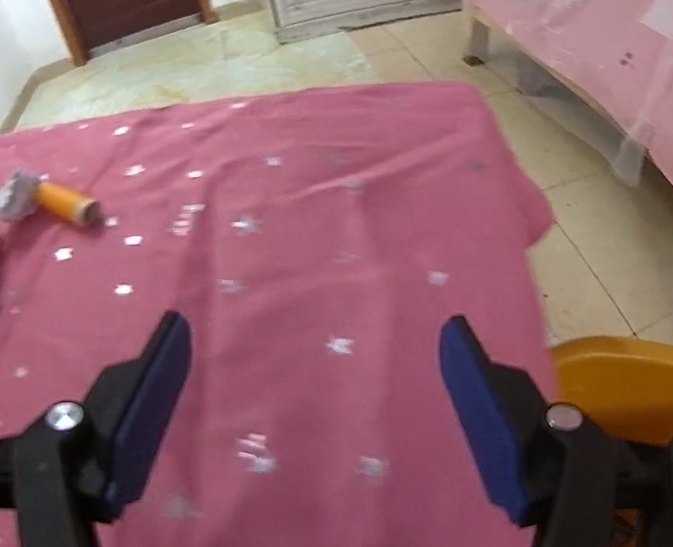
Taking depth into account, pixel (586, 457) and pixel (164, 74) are 2.351 m apart.
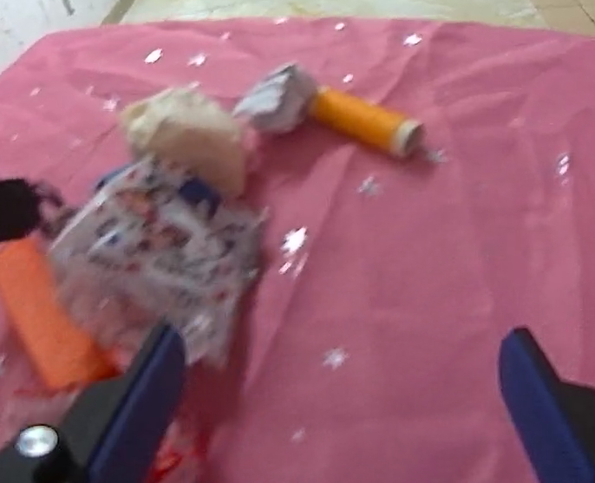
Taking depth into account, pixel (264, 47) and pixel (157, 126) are 0.140 m apart.
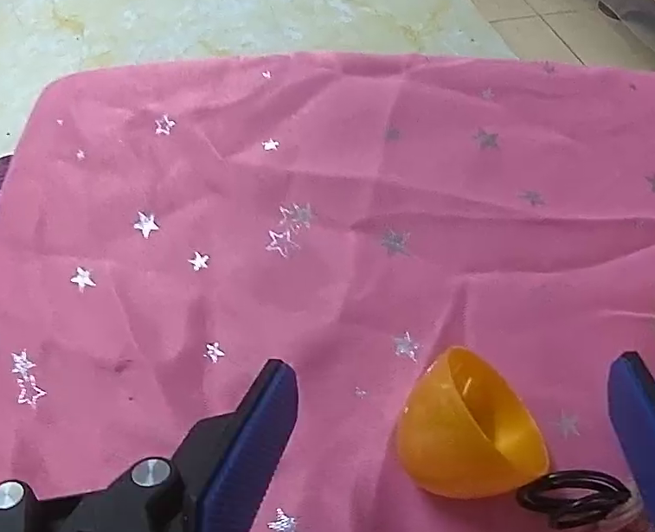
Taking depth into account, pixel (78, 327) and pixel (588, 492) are 0.168 m apart.
